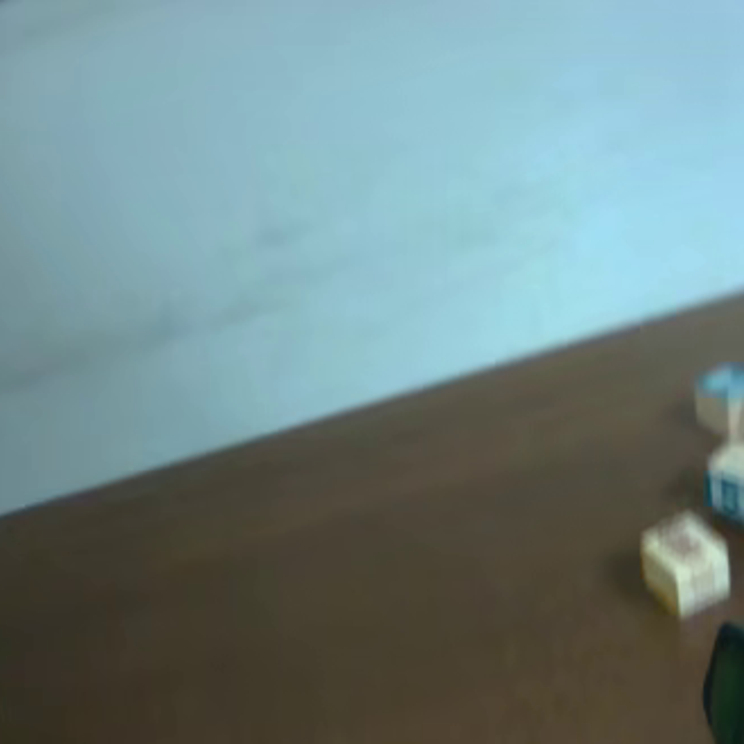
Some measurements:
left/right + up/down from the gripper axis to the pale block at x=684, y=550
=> Right: 17.0cm, down: 15.8cm.
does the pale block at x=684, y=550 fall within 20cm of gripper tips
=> No.
